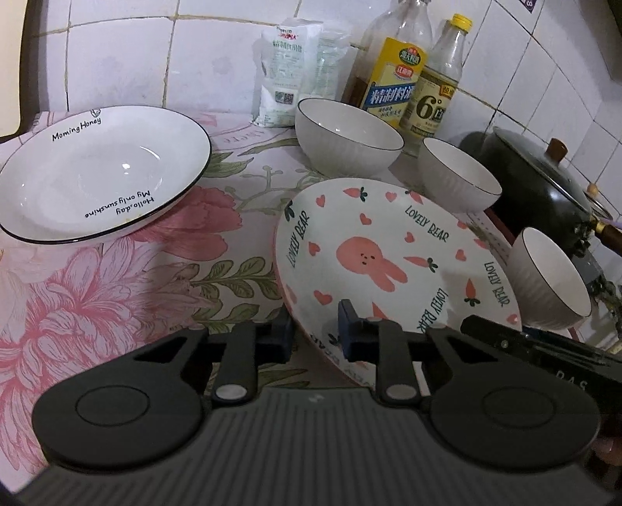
Input: whether the point at (x=128, y=164) is farther from the viewer than the point at (x=399, y=151)
1) Yes
2) No
Output: 2)
Input: whether the point at (x=124, y=85) is farther from the viewer than the point at (x=406, y=346)
1) No
2) Yes
Output: 2)
Input: whether the point at (x=140, y=137) is farther from the viewer than the point at (x=380, y=145)
1) No
2) Yes
Output: 1)
Input: what is distance between the point at (x=140, y=137) and the point at (x=545, y=193)
1) 23.7 cm
2) 10.8 cm
3) 52.0 cm
4) 4.9 cm
Output: 3)
Input: How far is the point at (x=545, y=193) from me, looking through this camera?
1) 21.7 cm
2) 32.2 cm
Output: 2)
Input: Distance from the point at (x=399, y=151) to the point at (x=124, y=85)?
1) 154.6 cm
2) 73.8 cm
3) 323.9 cm
4) 35.2 cm
Output: 4)
